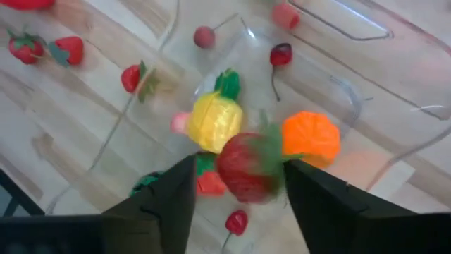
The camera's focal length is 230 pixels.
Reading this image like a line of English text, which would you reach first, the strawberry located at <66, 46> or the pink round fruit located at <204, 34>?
the strawberry
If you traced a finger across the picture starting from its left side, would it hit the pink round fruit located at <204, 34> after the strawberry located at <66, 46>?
yes
